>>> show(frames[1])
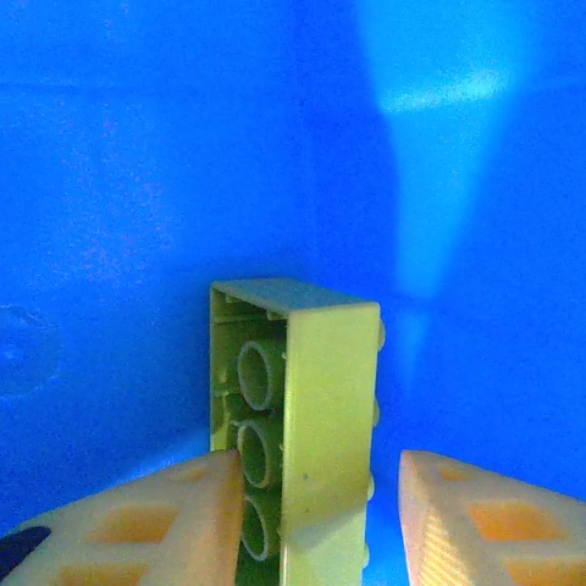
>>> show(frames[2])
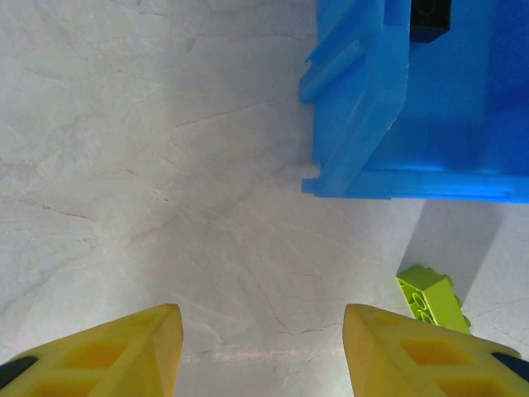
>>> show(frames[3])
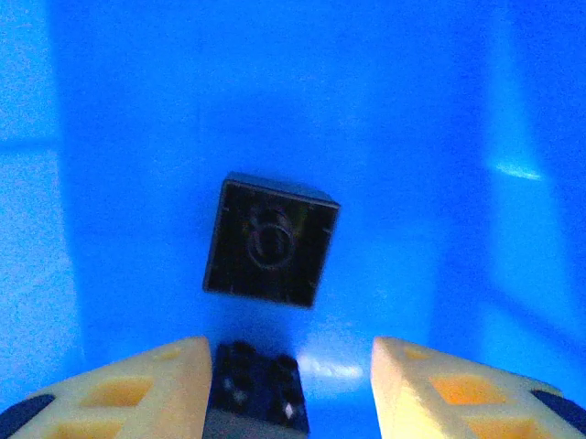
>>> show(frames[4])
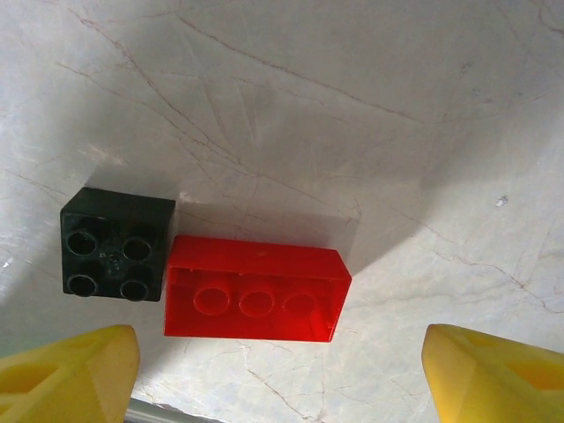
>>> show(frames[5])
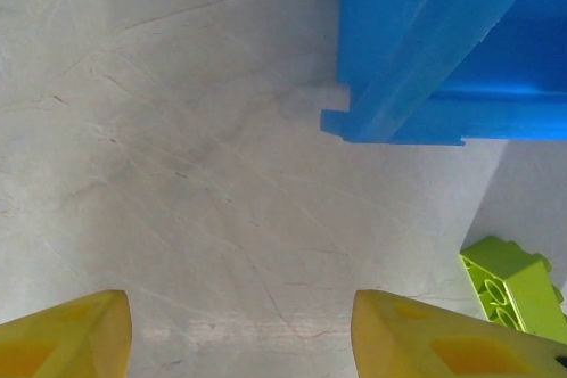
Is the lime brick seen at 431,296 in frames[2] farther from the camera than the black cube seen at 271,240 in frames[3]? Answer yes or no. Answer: yes
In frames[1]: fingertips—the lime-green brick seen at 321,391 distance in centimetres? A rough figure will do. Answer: around 2 cm
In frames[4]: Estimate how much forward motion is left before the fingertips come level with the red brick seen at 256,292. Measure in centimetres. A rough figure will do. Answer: around 3 cm
